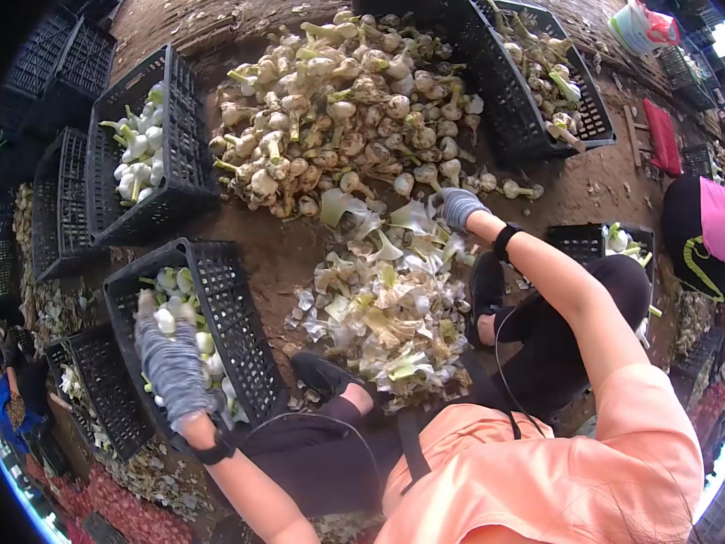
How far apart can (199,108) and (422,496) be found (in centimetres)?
96.4

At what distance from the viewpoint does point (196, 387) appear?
0.235m

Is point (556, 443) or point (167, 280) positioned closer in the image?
point (556, 443)

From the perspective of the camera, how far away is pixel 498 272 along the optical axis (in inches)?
24.65

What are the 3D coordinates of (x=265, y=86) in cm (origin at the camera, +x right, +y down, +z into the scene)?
(-25.2, -46.3, 55.5)

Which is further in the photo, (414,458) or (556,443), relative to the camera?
(414,458)

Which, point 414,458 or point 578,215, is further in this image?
point 578,215

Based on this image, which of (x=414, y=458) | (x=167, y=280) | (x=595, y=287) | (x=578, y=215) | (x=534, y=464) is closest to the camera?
(x=534, y=464)

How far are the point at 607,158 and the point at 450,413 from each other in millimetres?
1079

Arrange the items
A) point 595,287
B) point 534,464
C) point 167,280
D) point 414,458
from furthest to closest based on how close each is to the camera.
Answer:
point 167,280 → point 414,458 → point 595,287 → point 534,464

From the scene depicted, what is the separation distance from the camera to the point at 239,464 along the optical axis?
244 millimetres

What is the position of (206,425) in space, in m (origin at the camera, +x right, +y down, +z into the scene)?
(-0.168, 0.159, 0.226)

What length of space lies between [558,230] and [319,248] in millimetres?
672

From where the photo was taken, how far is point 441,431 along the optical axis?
0.374 m

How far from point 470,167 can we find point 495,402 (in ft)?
1.832

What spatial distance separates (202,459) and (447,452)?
0.337 metres

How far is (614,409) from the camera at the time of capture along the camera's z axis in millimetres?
138

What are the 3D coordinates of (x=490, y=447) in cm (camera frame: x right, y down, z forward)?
(14.9, 21.0, 25.7)

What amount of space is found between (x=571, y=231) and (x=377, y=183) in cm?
53.5

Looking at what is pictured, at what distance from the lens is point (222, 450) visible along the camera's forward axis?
0.233 metres

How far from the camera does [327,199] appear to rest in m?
0.610

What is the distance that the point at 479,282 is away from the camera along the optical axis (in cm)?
62.5

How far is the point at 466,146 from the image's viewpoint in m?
0.643
